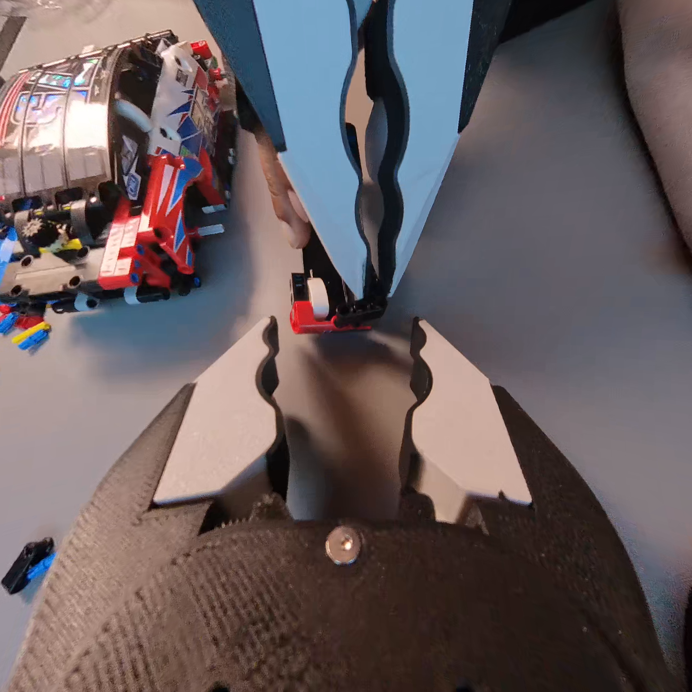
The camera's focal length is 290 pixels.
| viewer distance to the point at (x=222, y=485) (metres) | 0.06 |
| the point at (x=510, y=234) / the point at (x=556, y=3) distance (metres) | 0.19 |
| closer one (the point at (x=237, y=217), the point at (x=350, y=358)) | point at (x=350, y=358) |
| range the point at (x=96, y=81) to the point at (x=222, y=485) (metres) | 0.21 |
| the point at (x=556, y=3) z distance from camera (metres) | 0.20 |
